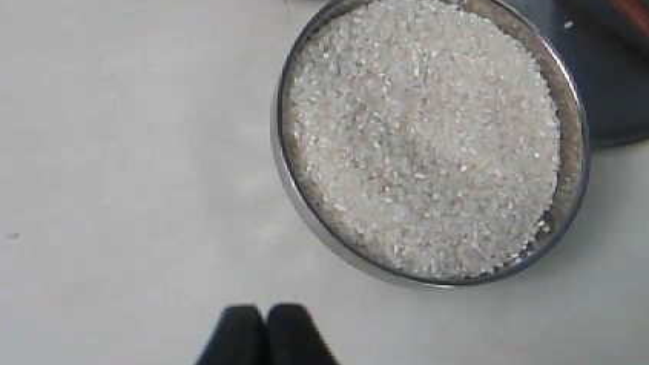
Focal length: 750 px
To pick up the rice at (422, 134), how wide is it across? In centimeters, please. No need to be exact. Don't use digits.

Twelve centimetres.

Quick one: depth of the rice at (422, 134)? In centimeters, please. No need to be exact. Don't use digits.

Thirty-three centimetres.

